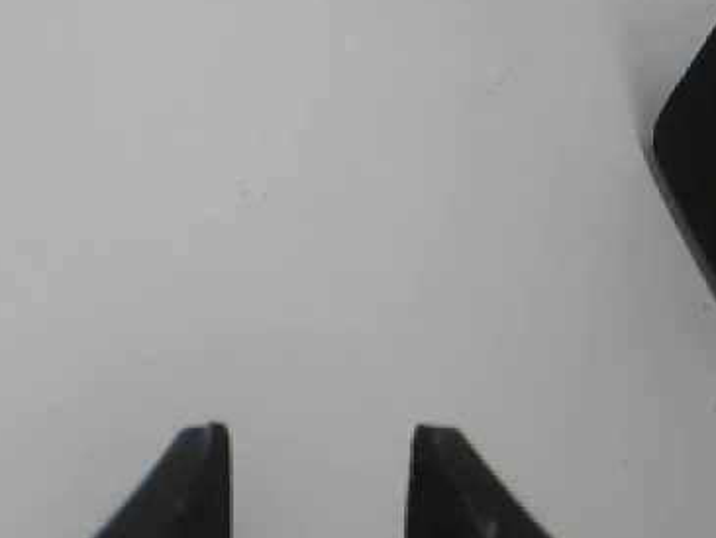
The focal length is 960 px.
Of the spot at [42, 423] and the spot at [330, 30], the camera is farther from the spot at [330, 30].
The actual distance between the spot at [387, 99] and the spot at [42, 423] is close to 25.8 centimeters.
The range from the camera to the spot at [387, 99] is 53.0 centimeters.
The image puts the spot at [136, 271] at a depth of 43.5 centimeters.
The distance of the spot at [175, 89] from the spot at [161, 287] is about 13.9 centimeters.
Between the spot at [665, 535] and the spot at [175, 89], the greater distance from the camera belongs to the spot at [175, 89].
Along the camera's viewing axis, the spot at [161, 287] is 43.1 centimeters out.
